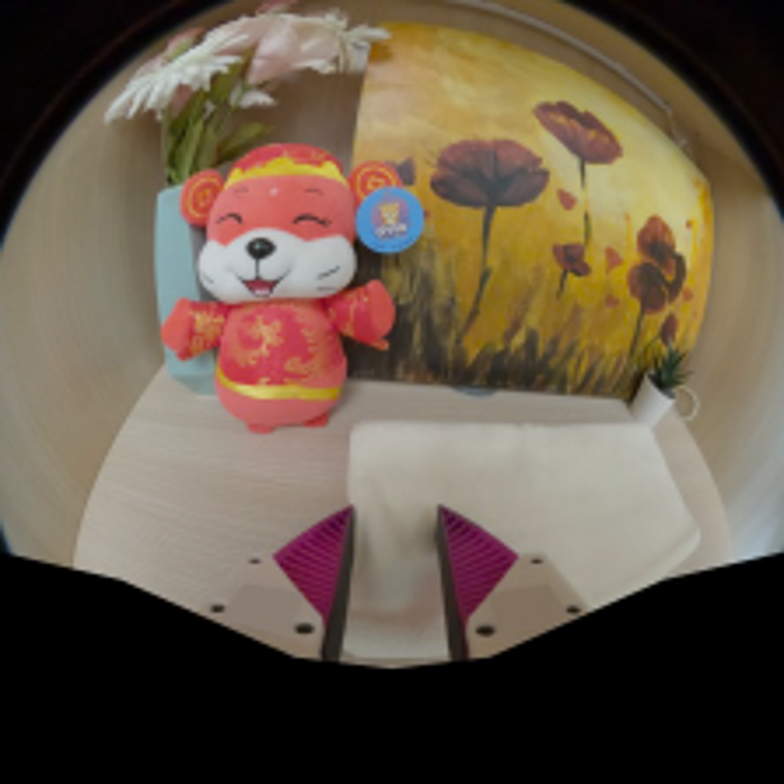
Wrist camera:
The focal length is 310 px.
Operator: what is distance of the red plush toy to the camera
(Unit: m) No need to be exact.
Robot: About 0.15 meters.
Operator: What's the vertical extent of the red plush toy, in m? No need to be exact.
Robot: I'd say 0.20 meters.
